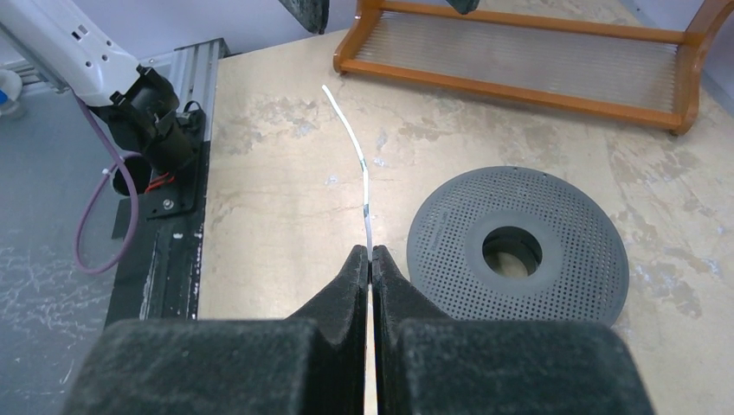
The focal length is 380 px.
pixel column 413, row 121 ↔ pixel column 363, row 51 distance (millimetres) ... 186
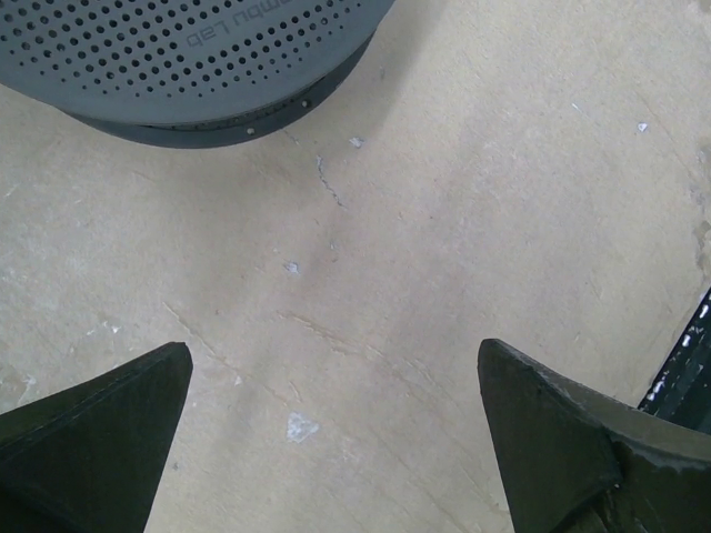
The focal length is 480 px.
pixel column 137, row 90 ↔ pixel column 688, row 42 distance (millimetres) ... 290
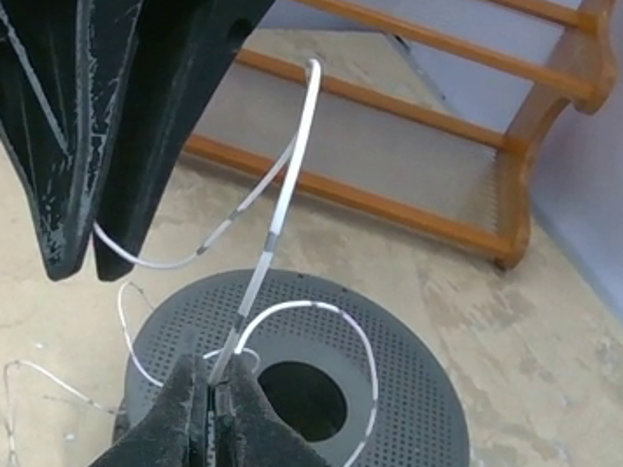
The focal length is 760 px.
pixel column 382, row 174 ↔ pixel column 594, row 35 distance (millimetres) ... 204
